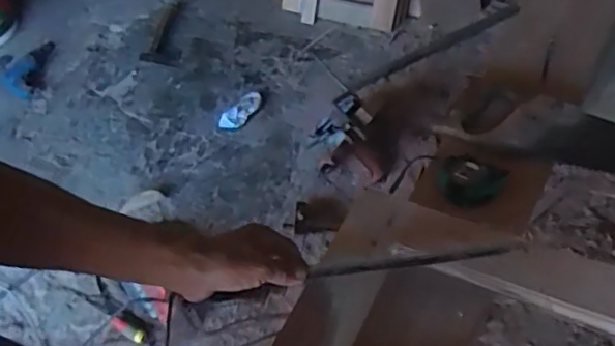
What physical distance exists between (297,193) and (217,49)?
0.678 meters

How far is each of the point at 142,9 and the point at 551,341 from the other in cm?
165.8

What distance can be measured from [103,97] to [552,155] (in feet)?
4.835

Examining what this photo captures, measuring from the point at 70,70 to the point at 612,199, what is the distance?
1.639m

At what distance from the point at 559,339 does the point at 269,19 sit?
1376 millimetres

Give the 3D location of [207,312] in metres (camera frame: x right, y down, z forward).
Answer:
(-0.231, 0.322, 1.419)

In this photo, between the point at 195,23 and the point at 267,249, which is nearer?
the point at 267,249

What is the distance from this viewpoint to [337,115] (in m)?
1.503

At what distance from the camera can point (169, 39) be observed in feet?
6.585

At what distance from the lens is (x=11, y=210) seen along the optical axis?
0.488 m

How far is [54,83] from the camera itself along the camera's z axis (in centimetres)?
194.2

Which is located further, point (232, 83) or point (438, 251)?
point (232, 83)

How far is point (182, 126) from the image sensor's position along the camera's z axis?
1812 mm

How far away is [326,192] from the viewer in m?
1.598

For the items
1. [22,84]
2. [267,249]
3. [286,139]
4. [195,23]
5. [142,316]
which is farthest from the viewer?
[195,23]

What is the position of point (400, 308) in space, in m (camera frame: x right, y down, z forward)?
(0.102, 0.149, 0.674)

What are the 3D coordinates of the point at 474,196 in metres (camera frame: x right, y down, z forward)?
(0.203, 0.028, 0.746)

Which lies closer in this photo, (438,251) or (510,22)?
(438,251)

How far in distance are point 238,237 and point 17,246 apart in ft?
0.616

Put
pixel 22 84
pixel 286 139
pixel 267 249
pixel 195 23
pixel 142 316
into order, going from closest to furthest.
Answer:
pixel 267 249 → pixel 142 316 → pixel 286 139 → pixel 22 84 → pixel 195 23

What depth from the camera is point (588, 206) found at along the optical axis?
4.873ft

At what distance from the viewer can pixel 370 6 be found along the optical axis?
2004 millimetres

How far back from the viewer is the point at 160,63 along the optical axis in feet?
6.393
